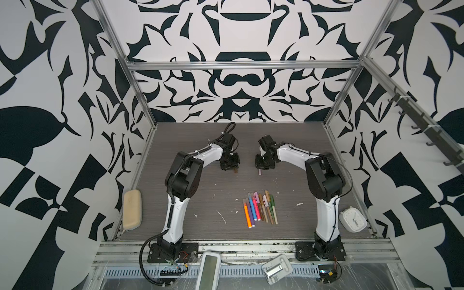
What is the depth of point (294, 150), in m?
0.676
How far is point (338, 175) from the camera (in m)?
0.569
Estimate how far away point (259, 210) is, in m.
0.860
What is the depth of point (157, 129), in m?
1.209
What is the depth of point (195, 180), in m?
0.584
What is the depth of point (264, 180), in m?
0.964
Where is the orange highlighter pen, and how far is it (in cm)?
(247, 215), 83.9 cm
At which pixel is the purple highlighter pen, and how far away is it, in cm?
(251, 215), 84.0 cm
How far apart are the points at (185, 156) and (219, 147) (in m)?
0.167
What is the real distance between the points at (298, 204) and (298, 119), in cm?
61.5
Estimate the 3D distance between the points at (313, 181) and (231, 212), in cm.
44.3
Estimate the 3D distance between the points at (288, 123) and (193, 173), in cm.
88.7
